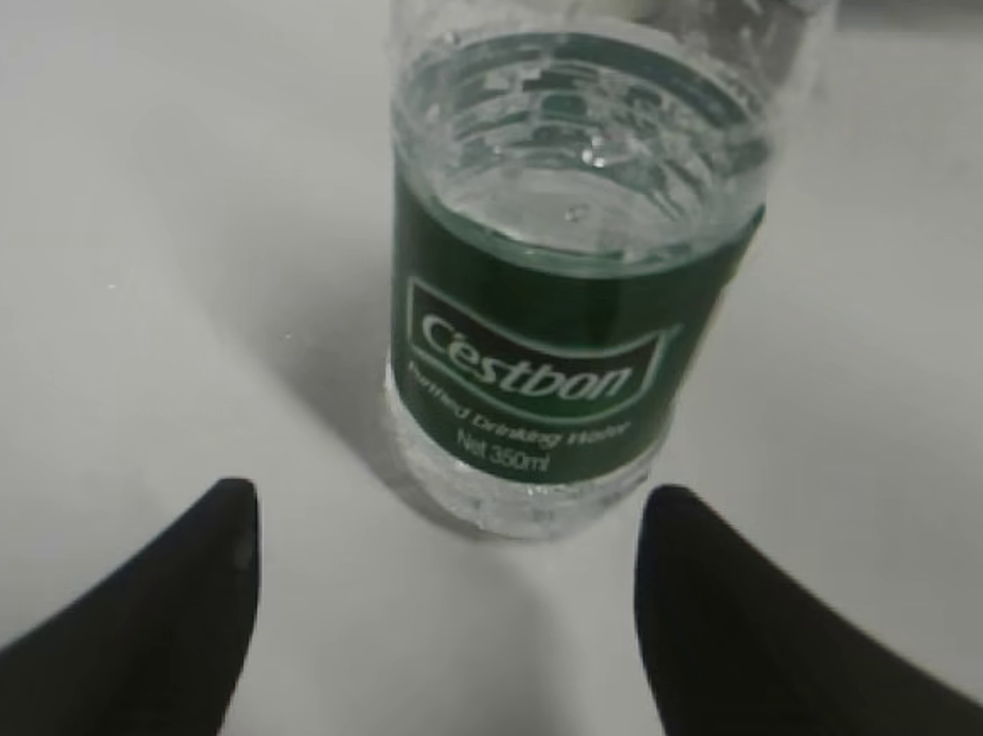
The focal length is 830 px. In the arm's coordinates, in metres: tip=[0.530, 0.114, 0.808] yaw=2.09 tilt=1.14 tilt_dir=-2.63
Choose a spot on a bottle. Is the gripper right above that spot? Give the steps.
Bottle: at (552, 312)
Where the gripper would land: (453, 649)
Error right in the image ≈ 0.012 m
Error up in the image ≈ 0.017 m
Image right, in the arm's axes = (cos(yaw), sin(yaw)) = (cos(2.09), sin(2.09)) = (-0.496, 0.868)
Image up, in the arm's axes = (-sin(yaw), cos(yaw)) = (-0.868, -0.496)
Move = error right * image right + error up * image up = 0.012 * (-0.496, 0.868) + 0.017 * (-0.868, -0.496) = (-0.021, 0.002) m
Target = tip + move = (0.530, 0.114) + (-0.021, 0.002) = (0.509, 0.116) m
Length of the move = sqrt((-0.021)^2 + 0.002^2) = 0.021 m
Lined up (within 0.02 m)? 0.021 >= 0.02, so no
